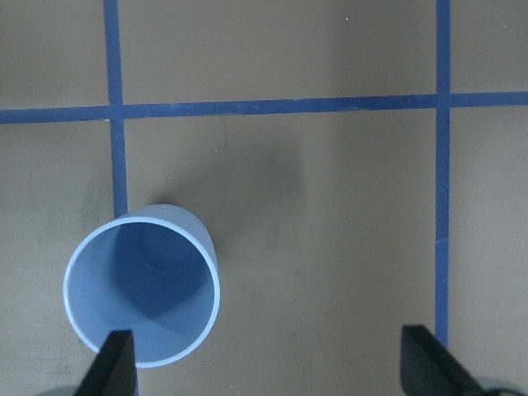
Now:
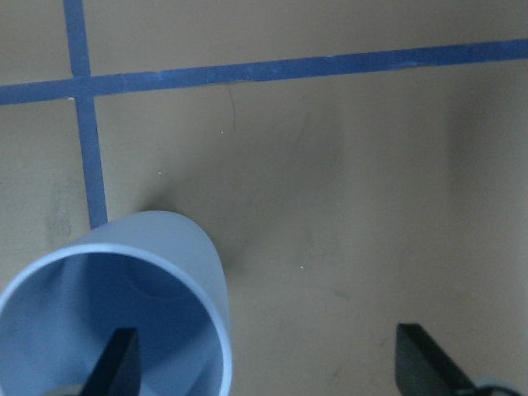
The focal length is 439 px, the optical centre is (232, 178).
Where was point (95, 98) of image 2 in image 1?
[125, 121]
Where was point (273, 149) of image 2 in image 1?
[253, 164]
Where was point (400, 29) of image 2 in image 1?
[346, 83]
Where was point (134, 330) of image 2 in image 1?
on the gripper
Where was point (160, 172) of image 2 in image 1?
[169, 177]
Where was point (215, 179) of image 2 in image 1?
[210, 184]
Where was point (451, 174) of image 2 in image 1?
[380, 188]
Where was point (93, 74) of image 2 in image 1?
[124, 103]
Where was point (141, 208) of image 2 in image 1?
[154, 202]
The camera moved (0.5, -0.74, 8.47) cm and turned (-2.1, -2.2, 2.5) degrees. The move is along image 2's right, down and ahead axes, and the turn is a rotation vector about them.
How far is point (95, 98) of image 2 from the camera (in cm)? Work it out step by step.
In image 1: (125, 121)
Lens distortion: small
Without the rotation = (125, 121) rotated by (2.1, 2.2, -2.5) degrees = (139, 109)
Parallax in x = 139 − 95 = 44 px
Pixels from centre = 139 − 232 = -93 px
Depth = (focal length × move right − pixels from centre × move ahead) / parallax = (439 × 0.5 − (-93) × 8.47) / 44 = (219.5 − (-787.71)) / 44 = 1007.21 / 44 = 22.9 cm
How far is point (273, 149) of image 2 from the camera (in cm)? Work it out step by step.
In image 1: (253, 164)
Lens distortion: small
Without the rotation = (253, 164) rotated by (2.1, 2.2, -2.5) degrees = (269, 147)
Parallax in x = 269 − 273 = -4 px, too small to triangulate
Depth ≈ 23.1 cm
